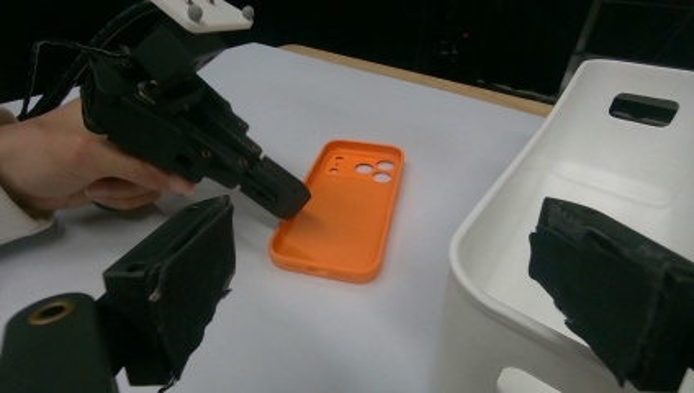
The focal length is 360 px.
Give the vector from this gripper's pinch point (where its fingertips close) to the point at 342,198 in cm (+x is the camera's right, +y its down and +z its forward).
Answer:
(-1.1, -0.4, 17.4)

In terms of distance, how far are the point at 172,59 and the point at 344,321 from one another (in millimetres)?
168

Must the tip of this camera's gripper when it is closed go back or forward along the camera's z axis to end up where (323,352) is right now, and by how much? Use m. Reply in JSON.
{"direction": "forward", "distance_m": 0.073}

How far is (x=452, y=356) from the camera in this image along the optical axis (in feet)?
0.400

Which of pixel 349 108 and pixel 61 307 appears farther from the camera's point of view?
pixel 349 108

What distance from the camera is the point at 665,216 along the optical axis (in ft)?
0.866

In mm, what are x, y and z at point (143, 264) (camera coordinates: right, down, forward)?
(-35, 12, 61)

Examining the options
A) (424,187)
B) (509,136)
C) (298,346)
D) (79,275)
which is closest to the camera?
(298,346)

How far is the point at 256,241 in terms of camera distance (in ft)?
0.826

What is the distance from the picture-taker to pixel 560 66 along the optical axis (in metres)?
1.538

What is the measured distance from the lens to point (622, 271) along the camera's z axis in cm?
6.7

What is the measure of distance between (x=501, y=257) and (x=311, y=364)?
0.449ft

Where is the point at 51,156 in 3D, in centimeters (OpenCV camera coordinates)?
(-16.9, -2.3, 20.3)

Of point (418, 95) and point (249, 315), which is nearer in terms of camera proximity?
point (249, 315)

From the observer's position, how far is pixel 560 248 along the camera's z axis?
0.275 feet

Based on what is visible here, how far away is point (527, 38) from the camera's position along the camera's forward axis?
159.6cm

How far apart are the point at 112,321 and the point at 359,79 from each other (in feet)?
1.643

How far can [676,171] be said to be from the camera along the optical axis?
10.65 inches

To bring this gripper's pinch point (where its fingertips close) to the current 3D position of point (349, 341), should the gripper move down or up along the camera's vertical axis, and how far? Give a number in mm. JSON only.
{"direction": "down", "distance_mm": 72}

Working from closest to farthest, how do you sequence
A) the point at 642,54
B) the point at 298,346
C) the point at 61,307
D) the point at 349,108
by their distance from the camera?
the point at 61,307, the point at 298,346, the point at 349,108, the point at 642,54

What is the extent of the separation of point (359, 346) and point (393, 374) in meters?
0.022

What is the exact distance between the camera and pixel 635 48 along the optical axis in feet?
4.614

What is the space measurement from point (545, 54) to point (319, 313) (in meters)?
1.777

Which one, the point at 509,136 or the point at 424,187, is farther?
the point at 509,136

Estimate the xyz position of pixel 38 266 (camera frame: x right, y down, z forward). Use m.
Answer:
(-0.204, 0.047, 0.234)

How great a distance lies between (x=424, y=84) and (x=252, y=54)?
301 mm

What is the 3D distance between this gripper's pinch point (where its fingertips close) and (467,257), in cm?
4.9
